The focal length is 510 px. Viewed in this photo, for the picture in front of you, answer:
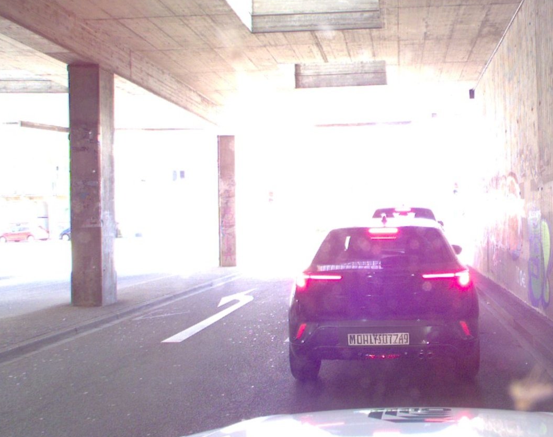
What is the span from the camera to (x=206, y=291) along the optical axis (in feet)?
37.6

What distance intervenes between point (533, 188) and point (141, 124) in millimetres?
14327

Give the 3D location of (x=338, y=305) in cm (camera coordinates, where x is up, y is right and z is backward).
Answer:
(-76, 59, -449)

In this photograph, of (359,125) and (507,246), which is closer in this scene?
(507,246)

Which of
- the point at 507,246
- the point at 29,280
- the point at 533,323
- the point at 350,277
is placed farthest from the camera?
the point at 29,280

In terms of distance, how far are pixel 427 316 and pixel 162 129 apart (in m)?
16.1

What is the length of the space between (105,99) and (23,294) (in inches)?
216

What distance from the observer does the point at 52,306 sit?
9.81 metres

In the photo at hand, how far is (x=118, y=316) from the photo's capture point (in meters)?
8.81

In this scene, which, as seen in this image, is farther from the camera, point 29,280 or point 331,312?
point 29,280

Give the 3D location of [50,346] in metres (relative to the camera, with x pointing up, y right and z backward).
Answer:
(-1.55, -2.59, -7.08)

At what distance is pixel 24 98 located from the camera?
15.4 m

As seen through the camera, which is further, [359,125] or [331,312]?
[359,125]

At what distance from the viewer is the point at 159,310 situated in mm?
9501

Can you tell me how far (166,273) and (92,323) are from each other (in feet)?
25.6

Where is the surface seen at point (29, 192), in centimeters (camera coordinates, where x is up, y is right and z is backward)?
(242, -2189, -5515)

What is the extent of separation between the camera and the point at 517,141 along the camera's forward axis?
800 centimetres

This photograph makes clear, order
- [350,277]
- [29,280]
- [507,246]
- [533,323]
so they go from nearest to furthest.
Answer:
[350,277] < [533,323] < [507,246] < [29,280]

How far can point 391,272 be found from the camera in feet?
14.0

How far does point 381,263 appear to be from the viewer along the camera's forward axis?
446cm

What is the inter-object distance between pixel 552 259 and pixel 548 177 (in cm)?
110

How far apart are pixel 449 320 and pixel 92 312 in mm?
6240

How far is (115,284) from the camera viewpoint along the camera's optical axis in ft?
32.5
